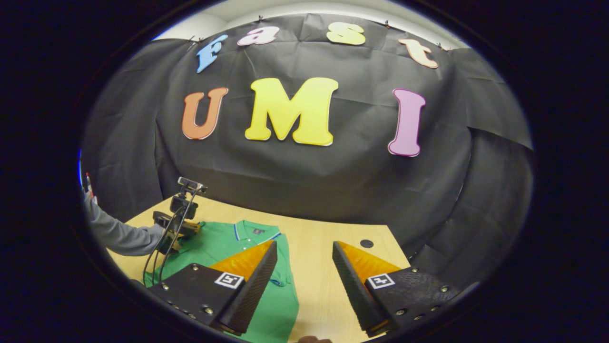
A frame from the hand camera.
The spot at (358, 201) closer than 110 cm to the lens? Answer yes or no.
Yes.
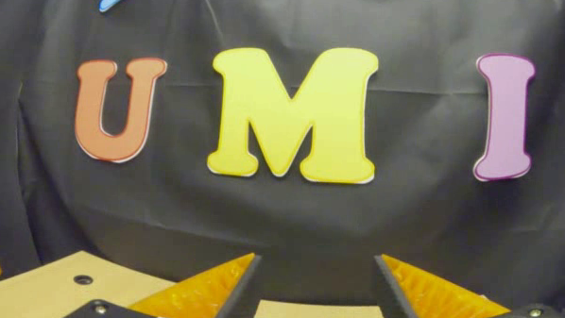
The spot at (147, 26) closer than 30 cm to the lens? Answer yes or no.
No.
